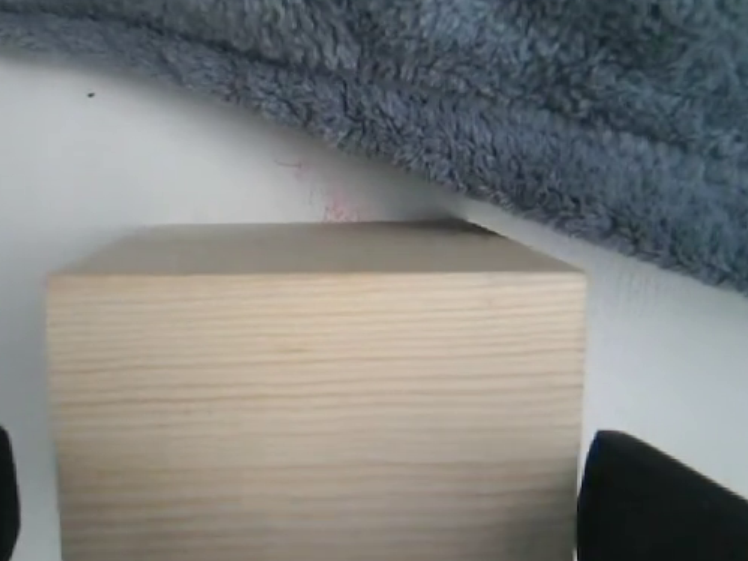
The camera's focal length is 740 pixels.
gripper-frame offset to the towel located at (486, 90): 3 centimetres to the right; 6 centimetres up; 4 centimetres forward
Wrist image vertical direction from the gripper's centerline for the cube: Up
